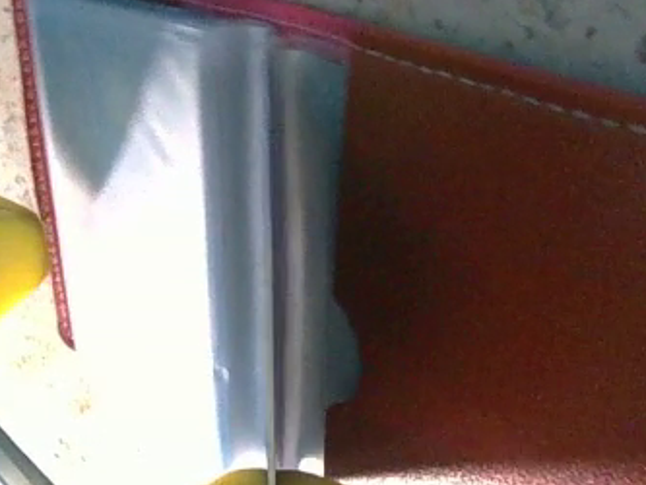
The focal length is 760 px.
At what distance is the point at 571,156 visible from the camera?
8.4 centimetres

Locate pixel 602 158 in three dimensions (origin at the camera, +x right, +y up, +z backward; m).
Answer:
(0.029, 0.009, -0.082)

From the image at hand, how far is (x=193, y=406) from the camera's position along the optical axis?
0.150 meters

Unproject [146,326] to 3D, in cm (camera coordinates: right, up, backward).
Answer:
(-3.7, -1.8, -15.6)

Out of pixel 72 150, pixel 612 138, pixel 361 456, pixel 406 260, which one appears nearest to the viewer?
pixel 612 138

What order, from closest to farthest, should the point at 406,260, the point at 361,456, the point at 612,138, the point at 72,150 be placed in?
1. the point at 612,138
2. the point at 406,260
3. the point at 361,456
4. the point at 72,150

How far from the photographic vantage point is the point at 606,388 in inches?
3.55

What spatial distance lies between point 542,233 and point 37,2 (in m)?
0.108

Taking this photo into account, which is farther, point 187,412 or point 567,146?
point 187,412

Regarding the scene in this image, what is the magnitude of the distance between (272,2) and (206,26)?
0.011m

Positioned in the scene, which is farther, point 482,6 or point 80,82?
point 80,82

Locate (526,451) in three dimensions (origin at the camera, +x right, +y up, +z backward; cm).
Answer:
(2.6, -2.7, -10.2)

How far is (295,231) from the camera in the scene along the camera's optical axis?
118mm

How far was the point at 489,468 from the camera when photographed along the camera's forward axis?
4.23 inches

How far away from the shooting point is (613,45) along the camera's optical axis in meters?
0.083

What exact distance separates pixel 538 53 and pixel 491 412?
4.7 cm

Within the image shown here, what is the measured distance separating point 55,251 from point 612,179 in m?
0.150

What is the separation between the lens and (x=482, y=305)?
0.325 feet

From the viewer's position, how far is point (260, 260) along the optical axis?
12.5 centimetres

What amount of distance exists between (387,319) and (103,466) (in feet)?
0.529

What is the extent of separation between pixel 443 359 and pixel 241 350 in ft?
0.135

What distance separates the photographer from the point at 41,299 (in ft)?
0.752

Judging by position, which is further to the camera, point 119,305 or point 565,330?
point 119,305
